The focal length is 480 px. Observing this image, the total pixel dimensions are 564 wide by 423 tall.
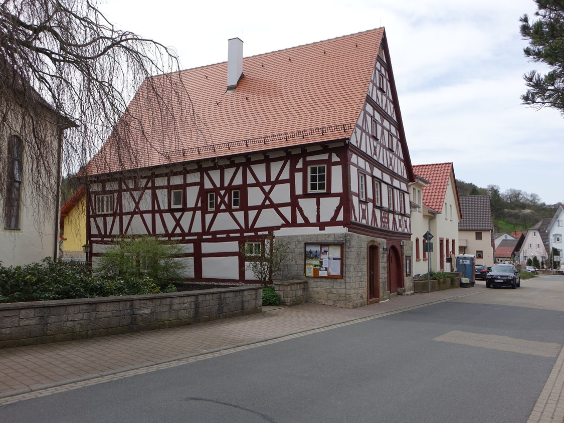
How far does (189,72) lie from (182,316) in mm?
18185

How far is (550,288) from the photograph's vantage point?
32.4 metres

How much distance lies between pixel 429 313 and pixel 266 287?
5204 millimetres

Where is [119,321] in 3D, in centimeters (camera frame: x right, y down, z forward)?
(-311, 210, 917)

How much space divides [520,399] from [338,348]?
11.5 feet

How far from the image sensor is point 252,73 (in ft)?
75.1

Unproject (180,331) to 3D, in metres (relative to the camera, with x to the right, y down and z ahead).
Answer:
(-2.10, 2.49, 9.97)

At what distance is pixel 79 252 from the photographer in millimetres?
28219

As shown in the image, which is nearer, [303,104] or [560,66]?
[560,66]

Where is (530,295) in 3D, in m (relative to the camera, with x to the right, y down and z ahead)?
(12.58, 4.27, 24.53)

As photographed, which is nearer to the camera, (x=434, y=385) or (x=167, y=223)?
(x=434, y=385)

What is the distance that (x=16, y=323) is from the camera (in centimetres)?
757

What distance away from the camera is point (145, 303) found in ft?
32.0

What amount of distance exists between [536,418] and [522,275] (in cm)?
5272

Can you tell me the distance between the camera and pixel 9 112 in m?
6.44

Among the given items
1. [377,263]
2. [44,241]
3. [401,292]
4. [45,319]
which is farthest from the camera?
[401,292]

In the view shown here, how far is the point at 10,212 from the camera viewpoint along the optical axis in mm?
12658

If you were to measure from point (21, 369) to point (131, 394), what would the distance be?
197 centimetres

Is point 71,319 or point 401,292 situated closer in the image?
point 71,319

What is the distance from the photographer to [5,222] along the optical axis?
42.5 ft

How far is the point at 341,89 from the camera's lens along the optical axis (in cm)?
1868

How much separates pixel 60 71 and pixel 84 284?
5.09 meters

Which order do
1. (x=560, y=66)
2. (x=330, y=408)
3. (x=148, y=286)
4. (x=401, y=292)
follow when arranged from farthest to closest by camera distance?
(x=401, y=292)
(x=148, y=286)
(x=560, y=66)
(x=330, y=408)
